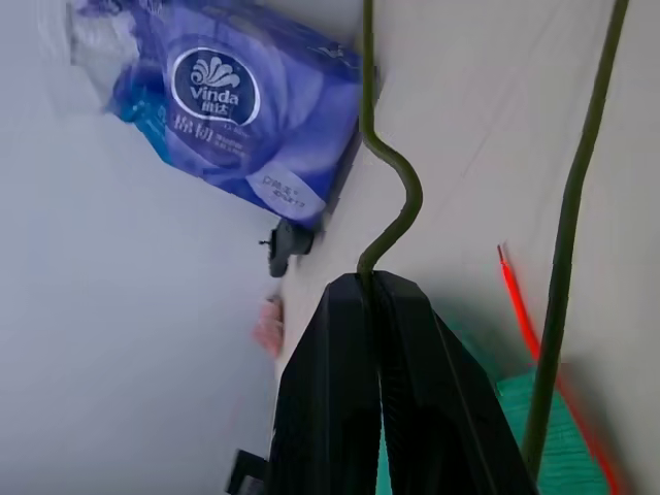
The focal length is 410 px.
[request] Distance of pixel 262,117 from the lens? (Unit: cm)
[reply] 51.9 centimeters.
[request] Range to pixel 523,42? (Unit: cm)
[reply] 24.1 centimeters.
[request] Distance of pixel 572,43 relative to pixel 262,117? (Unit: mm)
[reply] 382 millimeters.
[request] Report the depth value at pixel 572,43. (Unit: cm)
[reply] 20.3 centimeters.
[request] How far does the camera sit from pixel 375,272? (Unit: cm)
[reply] 9.0 centimeters.
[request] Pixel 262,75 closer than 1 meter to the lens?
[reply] Yes.
